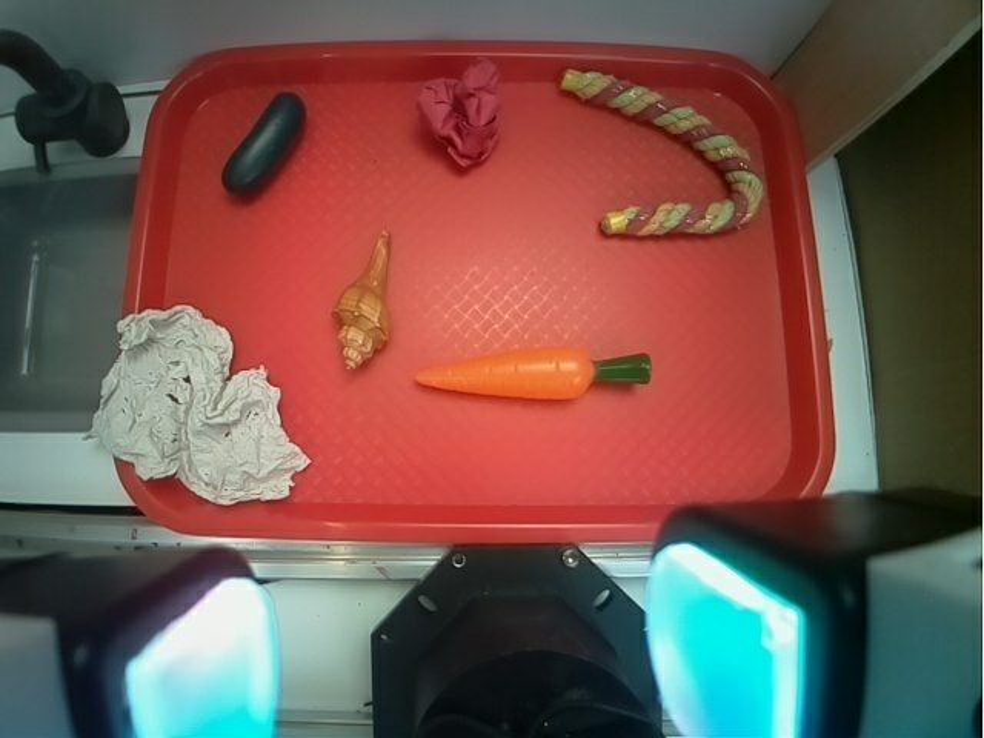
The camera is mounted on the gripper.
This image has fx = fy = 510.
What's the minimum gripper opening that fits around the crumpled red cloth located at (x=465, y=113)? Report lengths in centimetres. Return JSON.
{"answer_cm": 4.2}
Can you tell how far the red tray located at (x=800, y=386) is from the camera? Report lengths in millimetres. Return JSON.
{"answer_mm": 292}
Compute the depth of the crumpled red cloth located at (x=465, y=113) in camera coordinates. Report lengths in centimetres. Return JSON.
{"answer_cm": 28.7}
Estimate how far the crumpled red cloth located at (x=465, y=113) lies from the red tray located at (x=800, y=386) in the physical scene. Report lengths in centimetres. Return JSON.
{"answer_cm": 25.4}
